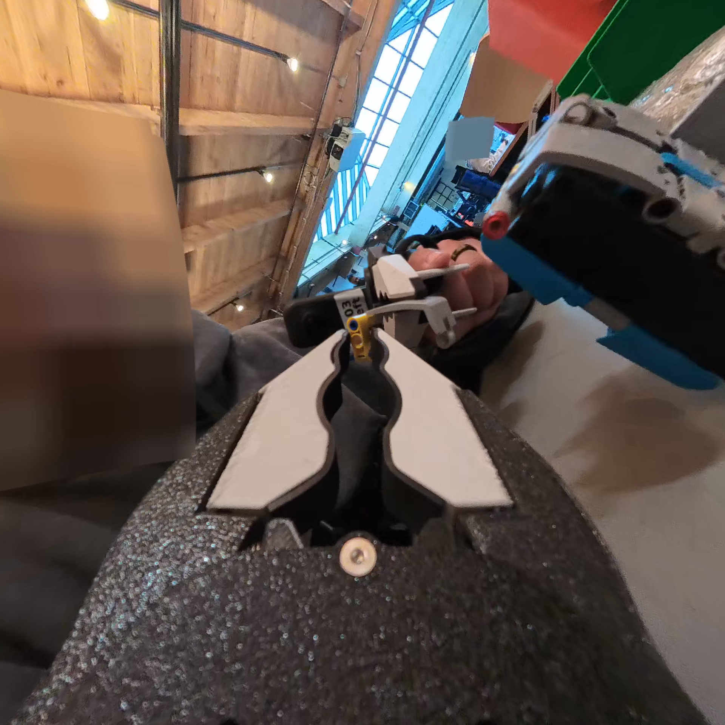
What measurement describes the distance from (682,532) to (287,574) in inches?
5.23

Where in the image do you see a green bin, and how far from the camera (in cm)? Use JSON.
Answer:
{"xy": [635, 47], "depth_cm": 27.8}

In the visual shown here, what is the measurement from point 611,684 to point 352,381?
40.0 cm

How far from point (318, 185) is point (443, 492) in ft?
18.76

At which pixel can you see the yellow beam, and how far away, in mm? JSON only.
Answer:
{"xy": [359, 342], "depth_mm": 149}

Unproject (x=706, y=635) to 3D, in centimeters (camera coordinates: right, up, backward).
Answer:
(9.6, -7.6, -8.5)

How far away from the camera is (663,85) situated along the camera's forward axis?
0.23 meters

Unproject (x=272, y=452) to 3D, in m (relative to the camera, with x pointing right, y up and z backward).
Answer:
(-0.022, -0.022, -0.075)

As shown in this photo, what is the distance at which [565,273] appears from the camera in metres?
0.11

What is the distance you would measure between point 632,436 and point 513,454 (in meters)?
0.11

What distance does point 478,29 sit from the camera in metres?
4.86

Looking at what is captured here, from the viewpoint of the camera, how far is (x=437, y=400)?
0.299 ft

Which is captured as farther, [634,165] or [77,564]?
[77,564]

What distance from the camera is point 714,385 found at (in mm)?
110

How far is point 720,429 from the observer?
0.362 ft

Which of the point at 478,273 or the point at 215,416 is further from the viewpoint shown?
the point at 215,416

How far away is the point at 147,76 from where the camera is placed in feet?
7.88

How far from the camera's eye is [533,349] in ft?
0.87

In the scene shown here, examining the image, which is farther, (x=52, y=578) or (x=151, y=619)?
(x=52, y=578)
